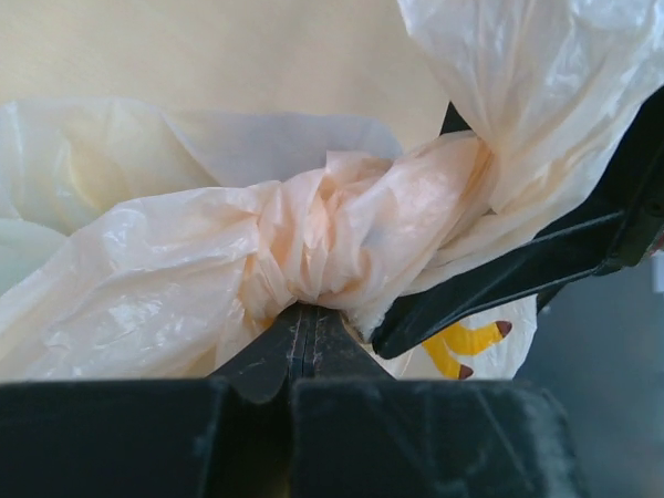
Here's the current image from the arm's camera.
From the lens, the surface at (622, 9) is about 7.9 cm away.
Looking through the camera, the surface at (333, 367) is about 8.1 cm away.
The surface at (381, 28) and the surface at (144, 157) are 31.0 cm apart.
